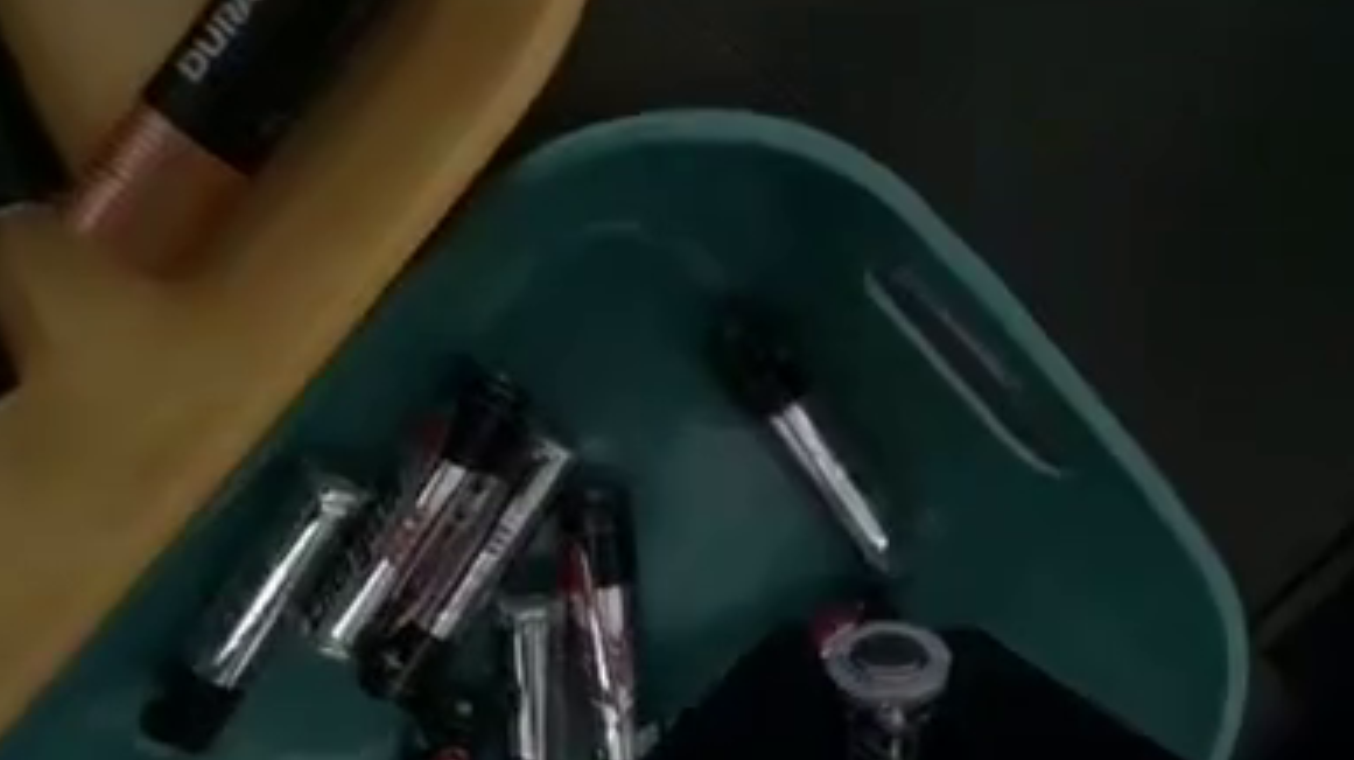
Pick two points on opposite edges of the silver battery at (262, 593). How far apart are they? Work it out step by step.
True size ≈ 3.6 cm
Endpoints: (201, 681), (343, 477)
Size in the image = √((343 − 201)² + (681 − 477)²) = 249 px
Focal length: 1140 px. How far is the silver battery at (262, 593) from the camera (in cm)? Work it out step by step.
Distance from the camera = focal length × true size ÷ size in the image = 1140 × 3.6 ÷ 249 = 16.5 cm
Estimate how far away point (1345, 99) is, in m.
0.196
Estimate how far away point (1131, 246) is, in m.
0.192
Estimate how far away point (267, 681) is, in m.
0.172
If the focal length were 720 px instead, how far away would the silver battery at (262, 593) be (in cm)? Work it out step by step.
Distance from the camera = focal length × true size ÷ size in the image = 720 × 3.6 ÷ 249 = 10.4 cm
